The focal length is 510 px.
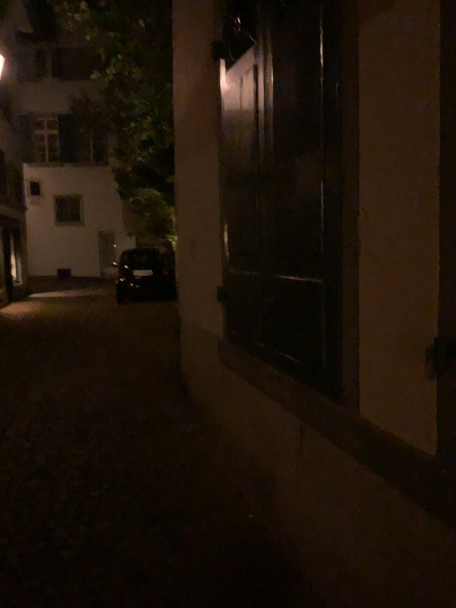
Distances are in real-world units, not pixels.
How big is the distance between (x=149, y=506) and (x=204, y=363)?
3.79 feet

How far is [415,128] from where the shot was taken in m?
1.45

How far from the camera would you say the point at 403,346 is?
5.14 feet

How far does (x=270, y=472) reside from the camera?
2627mm

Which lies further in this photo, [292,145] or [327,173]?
[292,145]

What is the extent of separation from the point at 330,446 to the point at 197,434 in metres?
2.07

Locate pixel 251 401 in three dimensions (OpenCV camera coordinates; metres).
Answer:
(0.14, 0.59, 2.87)

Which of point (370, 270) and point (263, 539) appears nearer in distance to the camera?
point (370, 270)

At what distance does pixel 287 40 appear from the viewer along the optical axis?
217 cm

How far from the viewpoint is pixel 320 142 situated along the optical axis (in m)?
1.97

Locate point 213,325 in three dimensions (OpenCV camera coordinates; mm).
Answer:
(-95, 200, 3623)

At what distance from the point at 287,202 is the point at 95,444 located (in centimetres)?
255

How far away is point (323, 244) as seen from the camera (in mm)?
2008

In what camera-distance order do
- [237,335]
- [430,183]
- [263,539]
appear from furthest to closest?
[237,335]
[263,539]
[430,183]

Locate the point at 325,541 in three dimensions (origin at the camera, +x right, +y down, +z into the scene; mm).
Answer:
(402, 998, 2080)

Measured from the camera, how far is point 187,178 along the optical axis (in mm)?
3688

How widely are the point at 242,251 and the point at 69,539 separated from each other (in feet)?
5.84

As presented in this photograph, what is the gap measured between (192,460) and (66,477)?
83cm

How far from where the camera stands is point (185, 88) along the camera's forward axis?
357cm

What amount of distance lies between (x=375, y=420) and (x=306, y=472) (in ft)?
2.04

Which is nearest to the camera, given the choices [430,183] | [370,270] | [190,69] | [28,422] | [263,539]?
[430,183]

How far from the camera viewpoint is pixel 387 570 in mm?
1685

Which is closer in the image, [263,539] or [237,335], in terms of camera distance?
[263,539]
